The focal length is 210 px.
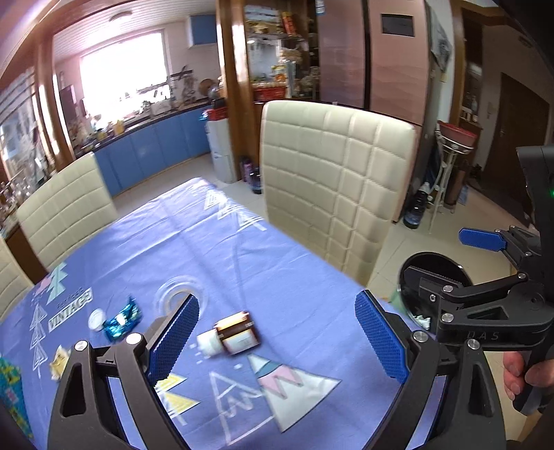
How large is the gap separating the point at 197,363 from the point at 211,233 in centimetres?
24.5

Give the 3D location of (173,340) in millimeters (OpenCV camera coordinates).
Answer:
(-47, 48, 81)

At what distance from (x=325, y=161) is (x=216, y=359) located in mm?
431

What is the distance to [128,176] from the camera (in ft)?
7.562

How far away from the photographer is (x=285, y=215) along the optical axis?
64.1 cm

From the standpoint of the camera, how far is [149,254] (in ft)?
1.208

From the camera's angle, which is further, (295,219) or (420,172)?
(420,172)

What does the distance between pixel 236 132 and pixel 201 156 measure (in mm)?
1322

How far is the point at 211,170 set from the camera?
2.492m

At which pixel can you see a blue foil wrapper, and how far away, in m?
(122, 318), 0.239 m

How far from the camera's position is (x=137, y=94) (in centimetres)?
206.6

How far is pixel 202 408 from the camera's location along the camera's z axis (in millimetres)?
177

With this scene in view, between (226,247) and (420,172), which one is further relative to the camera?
(420,172)

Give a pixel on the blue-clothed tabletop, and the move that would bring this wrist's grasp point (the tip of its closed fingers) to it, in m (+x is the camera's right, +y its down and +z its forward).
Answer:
(305, 287), offset (0.041, 0.041, 0.170)

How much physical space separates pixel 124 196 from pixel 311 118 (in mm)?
2830

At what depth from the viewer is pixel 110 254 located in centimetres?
37.5

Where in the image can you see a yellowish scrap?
[60,362]

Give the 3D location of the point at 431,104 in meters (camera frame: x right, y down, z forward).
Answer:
(1.034, -0.877, 0.935)

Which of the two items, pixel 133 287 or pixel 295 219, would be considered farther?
pixel 295 219

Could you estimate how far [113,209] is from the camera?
1.837ft

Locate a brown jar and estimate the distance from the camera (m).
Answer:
[233, 336], 0.211 m
